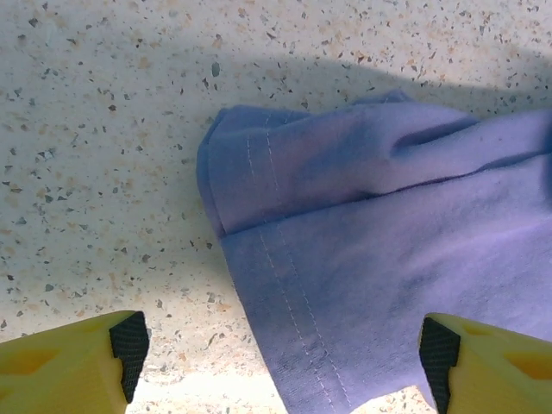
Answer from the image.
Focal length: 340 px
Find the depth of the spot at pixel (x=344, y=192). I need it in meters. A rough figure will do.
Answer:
0.13
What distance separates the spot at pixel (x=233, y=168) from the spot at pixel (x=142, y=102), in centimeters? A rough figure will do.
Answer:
4
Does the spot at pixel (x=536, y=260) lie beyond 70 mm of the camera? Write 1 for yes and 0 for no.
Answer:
1
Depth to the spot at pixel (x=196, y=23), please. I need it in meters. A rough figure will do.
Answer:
0.13
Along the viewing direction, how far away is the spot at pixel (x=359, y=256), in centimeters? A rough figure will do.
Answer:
13
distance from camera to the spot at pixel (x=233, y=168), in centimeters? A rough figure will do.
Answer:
12
